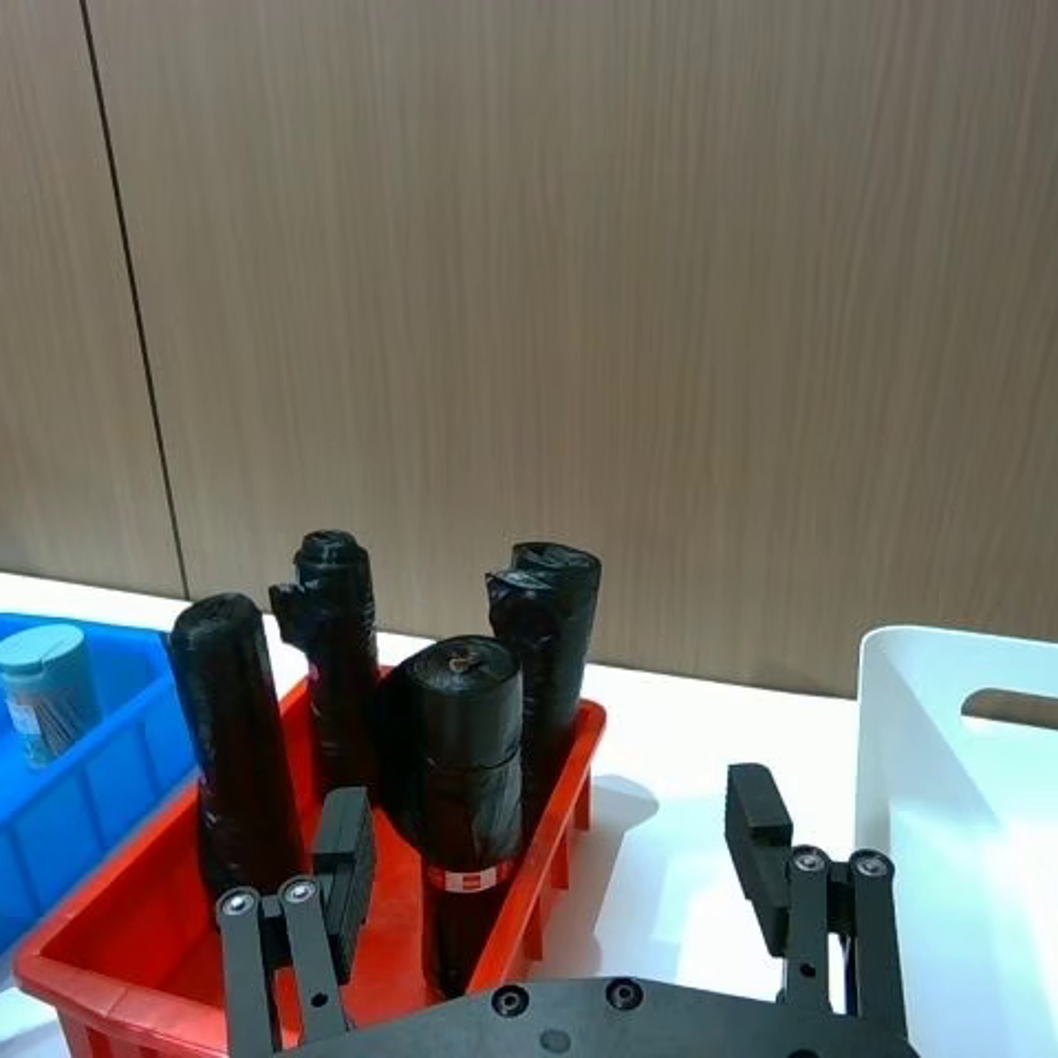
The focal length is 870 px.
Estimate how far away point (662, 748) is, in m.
0.564
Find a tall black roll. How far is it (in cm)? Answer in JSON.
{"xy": [252, 843], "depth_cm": 39.4}
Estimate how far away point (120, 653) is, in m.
0.558
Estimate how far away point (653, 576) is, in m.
0.628
